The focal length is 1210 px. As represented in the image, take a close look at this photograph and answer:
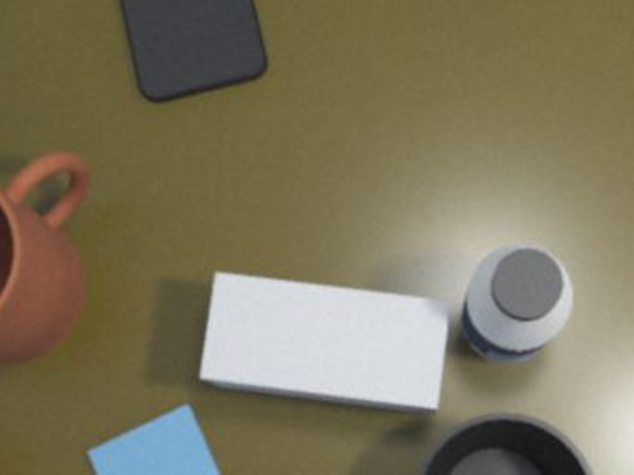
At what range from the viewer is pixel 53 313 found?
0.61m

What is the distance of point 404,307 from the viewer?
22.67 inches

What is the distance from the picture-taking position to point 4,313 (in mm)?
557

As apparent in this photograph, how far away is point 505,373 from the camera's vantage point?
63.1cm

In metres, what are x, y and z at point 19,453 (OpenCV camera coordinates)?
(-0.158, 0.115, 0.645)

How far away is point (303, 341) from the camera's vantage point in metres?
0.58

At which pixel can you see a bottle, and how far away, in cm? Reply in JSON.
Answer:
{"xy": [515, 303], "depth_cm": 50.8}

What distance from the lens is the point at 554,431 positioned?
21.52 inches

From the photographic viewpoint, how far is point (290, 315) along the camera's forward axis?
580 mm

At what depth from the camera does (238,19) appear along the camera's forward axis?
67.0cm
